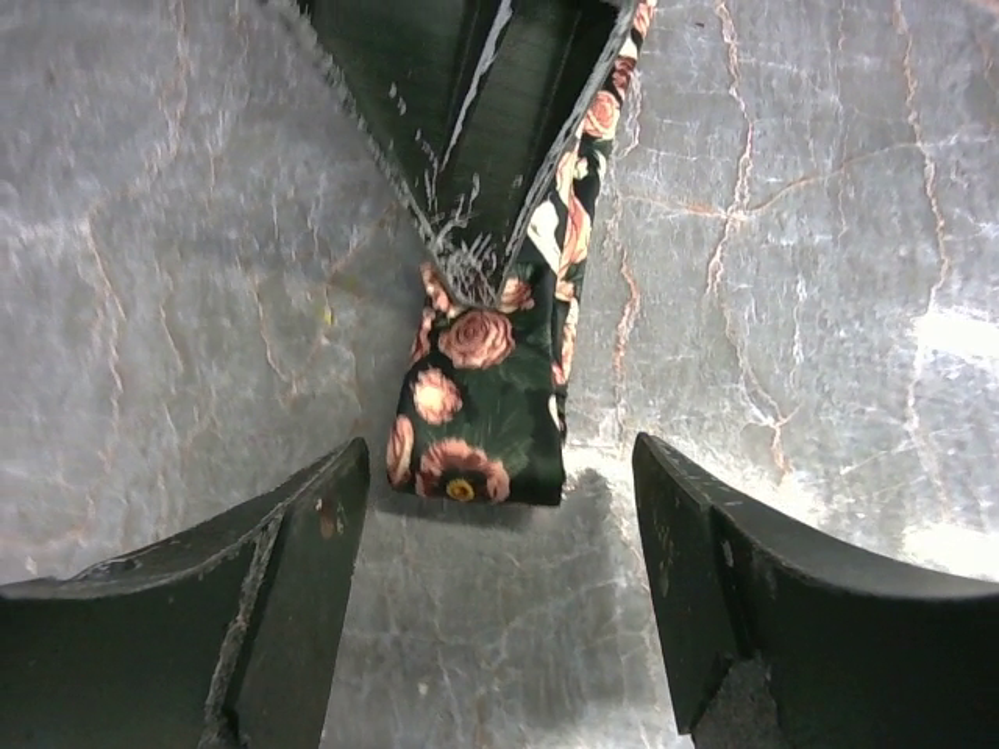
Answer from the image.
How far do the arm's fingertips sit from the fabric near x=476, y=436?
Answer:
around 16 mm
